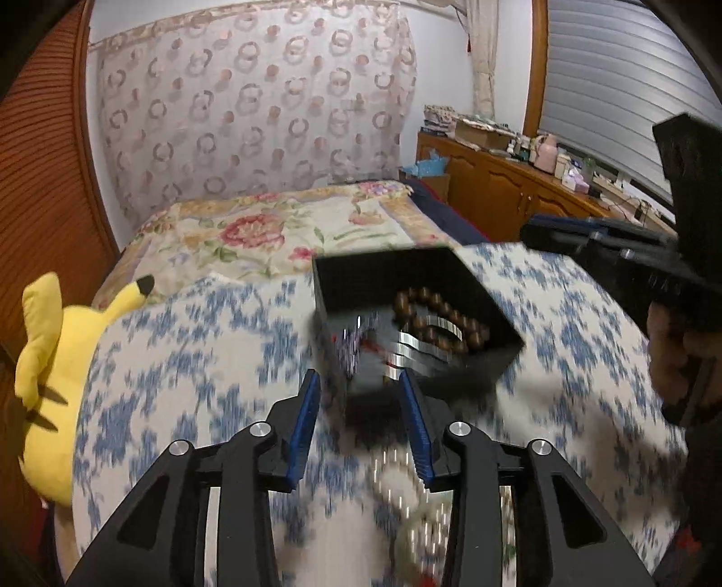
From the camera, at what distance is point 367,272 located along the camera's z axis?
0.243 m

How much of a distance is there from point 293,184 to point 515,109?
175.6cm

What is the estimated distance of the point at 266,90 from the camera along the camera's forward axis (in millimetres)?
1341

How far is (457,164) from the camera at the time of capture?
1634 millimetres

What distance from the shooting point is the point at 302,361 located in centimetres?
21.8

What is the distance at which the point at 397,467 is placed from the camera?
158mm

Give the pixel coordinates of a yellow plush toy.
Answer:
[50, 361]

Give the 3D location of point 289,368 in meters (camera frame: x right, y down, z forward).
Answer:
(-0.057, 0.049, 0.211)

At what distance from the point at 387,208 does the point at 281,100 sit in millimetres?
1190

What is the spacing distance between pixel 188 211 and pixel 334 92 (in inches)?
51.36

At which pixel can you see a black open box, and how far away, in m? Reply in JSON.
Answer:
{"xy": [451, 280], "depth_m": 0.247}

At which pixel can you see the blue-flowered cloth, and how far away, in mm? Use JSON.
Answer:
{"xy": [203, 361], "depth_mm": 209}

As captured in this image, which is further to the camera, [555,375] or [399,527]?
[555,375]

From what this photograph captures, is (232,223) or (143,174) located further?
(143,174)

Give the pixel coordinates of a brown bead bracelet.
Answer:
[445, 319]

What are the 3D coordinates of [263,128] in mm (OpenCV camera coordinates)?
(-662, -1211, 1517)

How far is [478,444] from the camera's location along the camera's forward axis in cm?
6.6

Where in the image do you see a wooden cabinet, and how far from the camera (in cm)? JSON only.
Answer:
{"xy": [519, 190], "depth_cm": 125.1}

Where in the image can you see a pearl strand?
(409, 510)

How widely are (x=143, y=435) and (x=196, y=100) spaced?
6.523 ft

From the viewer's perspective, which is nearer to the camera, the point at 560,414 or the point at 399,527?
the point at 399,527

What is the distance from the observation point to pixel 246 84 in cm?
126.0

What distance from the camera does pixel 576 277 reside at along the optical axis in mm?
334
